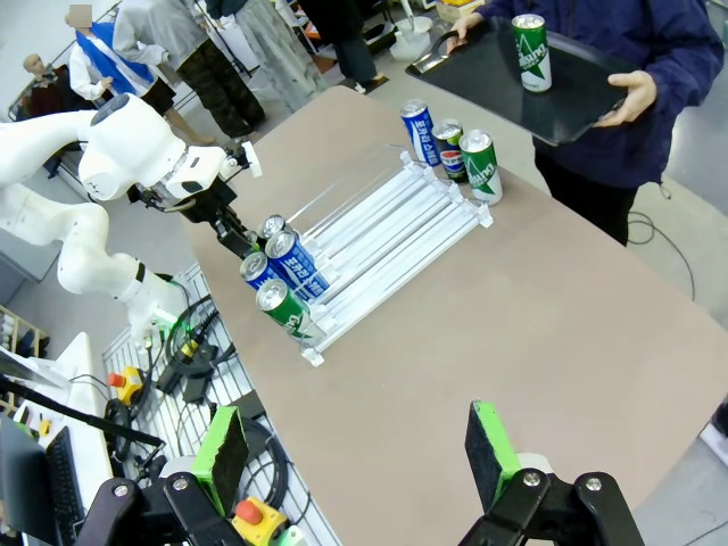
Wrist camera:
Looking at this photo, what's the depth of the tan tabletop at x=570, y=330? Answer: roughly 523 mm
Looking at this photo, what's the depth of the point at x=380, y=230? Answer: roughly 740 mm
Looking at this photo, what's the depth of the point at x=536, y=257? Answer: roughly 598 mm
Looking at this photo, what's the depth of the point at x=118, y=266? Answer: roughly 879 mm
